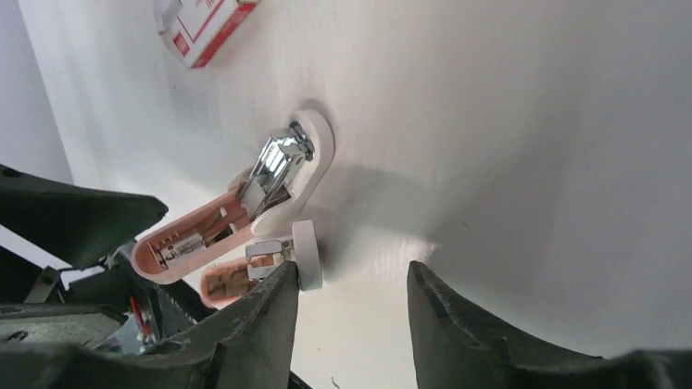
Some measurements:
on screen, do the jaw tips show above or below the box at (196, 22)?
below

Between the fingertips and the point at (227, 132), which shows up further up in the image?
the point at (227, 132)

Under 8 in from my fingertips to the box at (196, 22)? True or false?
true

